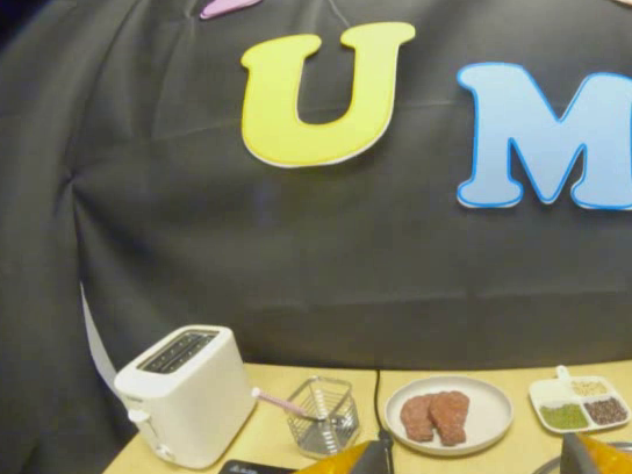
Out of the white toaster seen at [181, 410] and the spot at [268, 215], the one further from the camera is the spot at [268, 215].
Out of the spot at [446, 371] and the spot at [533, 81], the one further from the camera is the spot at [446, 371].
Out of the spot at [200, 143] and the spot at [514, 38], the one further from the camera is the spot at [200, 143].
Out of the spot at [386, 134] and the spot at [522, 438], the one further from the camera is the spot at [386, 134].
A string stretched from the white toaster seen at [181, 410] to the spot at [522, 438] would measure 523 mm.
